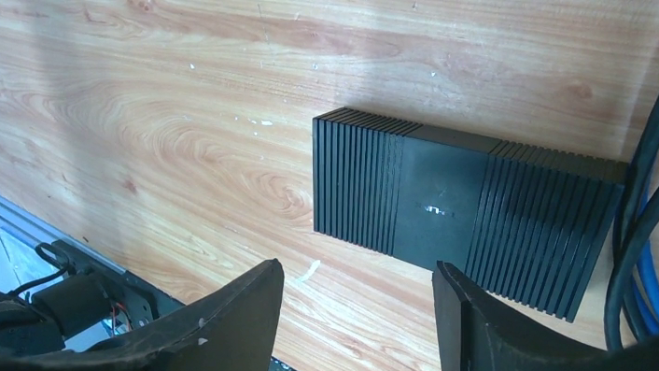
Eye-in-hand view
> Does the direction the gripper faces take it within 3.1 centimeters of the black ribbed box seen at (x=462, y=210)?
No.
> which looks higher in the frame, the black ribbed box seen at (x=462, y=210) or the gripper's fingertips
In the frame, the black ribbed box seen at (x=462, y=210) appears higher than the gripper's fingertips.
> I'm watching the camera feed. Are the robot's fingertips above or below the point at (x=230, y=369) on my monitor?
The robot's fingertips appear above the point at (x=230, y=369) in the photo.
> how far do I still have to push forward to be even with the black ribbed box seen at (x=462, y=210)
The black ribbed box seen at (x=462, y=210) is 0.036 meters ahead.
